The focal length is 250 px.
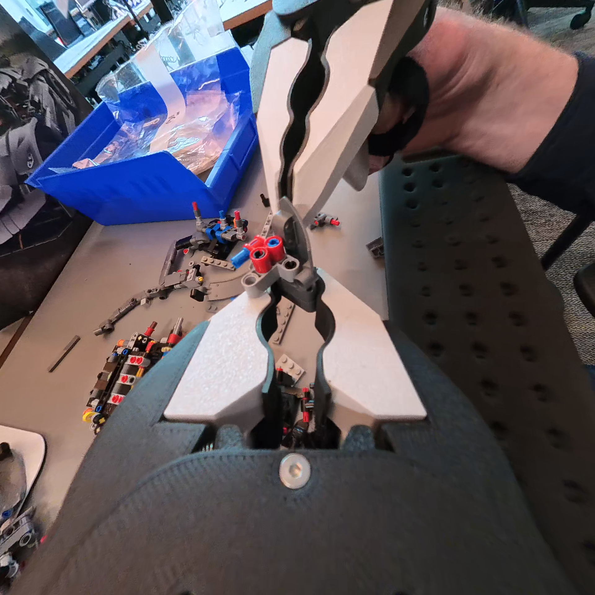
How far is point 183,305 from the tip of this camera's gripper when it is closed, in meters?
0.185

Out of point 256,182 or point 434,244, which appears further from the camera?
point 256,182

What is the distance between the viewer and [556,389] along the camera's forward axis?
0.133 metres

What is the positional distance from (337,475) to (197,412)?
1.45 inches

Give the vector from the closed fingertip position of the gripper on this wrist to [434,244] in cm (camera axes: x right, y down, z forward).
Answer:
(10.7, -2.6, 4.3)

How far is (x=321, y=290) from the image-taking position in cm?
11.4

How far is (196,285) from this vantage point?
0.286 meters

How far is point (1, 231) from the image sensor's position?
349mm

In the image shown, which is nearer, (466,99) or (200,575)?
(200,575)

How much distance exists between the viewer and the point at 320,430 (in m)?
0.170

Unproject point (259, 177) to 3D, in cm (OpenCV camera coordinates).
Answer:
(-5.4, -17.0, 35.3)

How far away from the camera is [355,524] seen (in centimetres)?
4.3

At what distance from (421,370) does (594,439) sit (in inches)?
4.93

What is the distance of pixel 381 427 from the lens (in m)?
0.061

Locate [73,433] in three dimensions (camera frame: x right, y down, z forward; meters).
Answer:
(-0.221, 0.134, 0.246)

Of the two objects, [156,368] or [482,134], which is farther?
[482,134]

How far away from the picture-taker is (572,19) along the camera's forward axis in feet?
4.236

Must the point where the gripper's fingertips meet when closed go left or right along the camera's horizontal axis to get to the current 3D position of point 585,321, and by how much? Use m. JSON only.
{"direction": "right", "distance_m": 0.865}

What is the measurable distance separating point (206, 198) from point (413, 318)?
0.262 meters

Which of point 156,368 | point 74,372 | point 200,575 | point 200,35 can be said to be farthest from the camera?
point 200,35

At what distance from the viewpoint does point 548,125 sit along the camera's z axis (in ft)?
0.583

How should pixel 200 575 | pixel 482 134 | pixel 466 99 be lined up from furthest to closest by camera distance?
pixel 482 134 > pixel 466 99 > pixel 200 575

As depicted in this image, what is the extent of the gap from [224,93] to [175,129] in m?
0.085

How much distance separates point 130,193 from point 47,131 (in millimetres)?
238

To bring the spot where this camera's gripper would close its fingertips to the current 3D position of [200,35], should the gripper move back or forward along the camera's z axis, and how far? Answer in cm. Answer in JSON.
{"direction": "forward", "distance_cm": 17.3}

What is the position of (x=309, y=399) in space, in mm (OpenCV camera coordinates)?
(9, 76, 187)

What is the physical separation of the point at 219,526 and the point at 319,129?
125 millimetres
